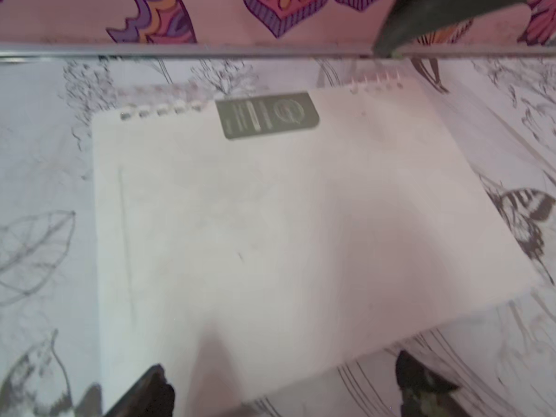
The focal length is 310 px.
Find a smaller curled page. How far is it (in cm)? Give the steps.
Position in the image: (303, 231)
Opposite edges: (98, 273), (508, 230)
Size in pixels = √((508 − 98)² + (273 − 230)²) = 412 px
Physical size ≈ 21.7 cm
Distance from the camera = focal length × physical size / size in pixels = 310 × 21.7 / 412 = 16.3 cm
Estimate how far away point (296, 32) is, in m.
0.31
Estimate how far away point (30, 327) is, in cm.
11.9
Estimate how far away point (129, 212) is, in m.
0.14
